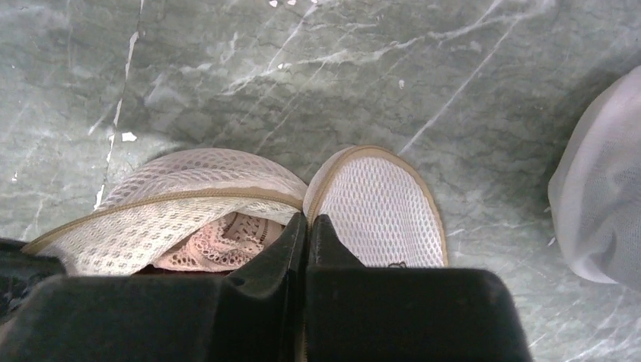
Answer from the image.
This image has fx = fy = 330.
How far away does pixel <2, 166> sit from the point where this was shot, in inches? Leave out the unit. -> 8.1
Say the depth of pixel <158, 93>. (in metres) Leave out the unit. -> 0.202
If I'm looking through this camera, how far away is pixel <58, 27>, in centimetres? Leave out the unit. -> 18.5
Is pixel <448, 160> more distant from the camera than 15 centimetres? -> Yes.
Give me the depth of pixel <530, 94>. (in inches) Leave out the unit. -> 9.0
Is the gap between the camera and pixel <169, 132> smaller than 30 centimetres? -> Yes.
